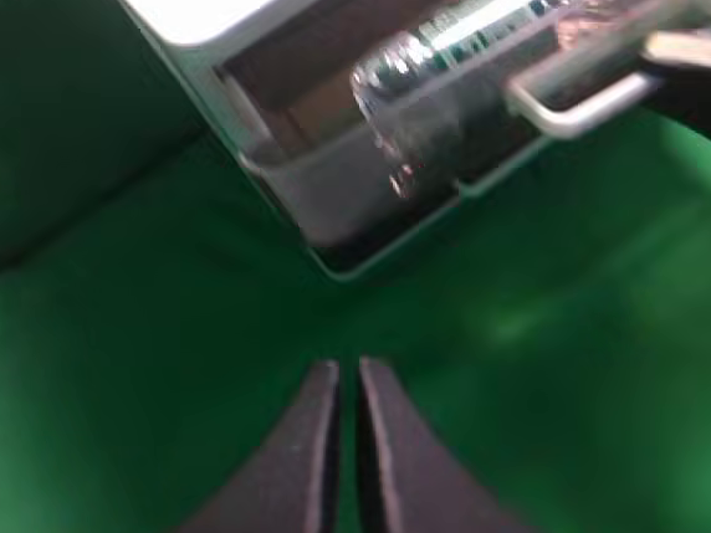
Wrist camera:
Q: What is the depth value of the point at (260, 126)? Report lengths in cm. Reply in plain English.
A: The camera is 33 centimeters from the point at (260, 126).
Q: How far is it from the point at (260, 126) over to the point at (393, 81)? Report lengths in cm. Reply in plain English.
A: roughly 8 centimeters
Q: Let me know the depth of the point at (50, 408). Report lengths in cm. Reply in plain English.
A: 54 centimeters.
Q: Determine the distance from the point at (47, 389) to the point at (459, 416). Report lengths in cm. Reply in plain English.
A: My estimate is 36 centimeters.
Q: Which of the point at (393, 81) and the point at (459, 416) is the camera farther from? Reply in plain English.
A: I'd go with the point at (459, 416).
